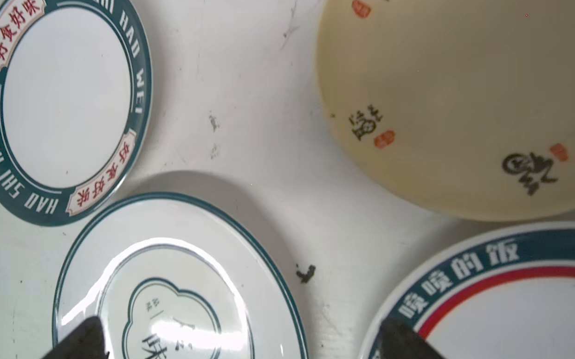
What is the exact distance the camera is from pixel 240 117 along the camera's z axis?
19.3cm

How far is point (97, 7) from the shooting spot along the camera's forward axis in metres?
0.20

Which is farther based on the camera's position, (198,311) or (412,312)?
(198,311)

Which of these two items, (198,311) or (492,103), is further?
(198,311)

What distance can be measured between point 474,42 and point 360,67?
0.05 m

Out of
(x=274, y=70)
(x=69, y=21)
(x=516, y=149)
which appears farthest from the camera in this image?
(x=69, y=21)

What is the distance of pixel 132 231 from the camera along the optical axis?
0.20 meters

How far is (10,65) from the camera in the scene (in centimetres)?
22.3

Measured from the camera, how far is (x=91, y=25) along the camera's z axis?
20.6cm

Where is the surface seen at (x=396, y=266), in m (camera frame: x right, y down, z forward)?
(0.056, 0.043, 0.182)

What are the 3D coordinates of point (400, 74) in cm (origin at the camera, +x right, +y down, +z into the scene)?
(5.9, -5.3, 17.5)

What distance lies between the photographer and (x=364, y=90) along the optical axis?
175mm

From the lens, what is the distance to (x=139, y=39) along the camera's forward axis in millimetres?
185

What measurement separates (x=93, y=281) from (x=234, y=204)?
0.13m

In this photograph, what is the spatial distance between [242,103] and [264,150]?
3.2 cm

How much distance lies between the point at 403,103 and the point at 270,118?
0.240ft

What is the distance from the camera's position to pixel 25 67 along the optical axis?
0.722 ft

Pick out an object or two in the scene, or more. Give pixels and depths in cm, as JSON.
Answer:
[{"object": "red-ringed plate", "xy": [559, 337], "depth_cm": 16.9}, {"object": "cloud-marked plate", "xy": [180, 313], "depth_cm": 20.6}]
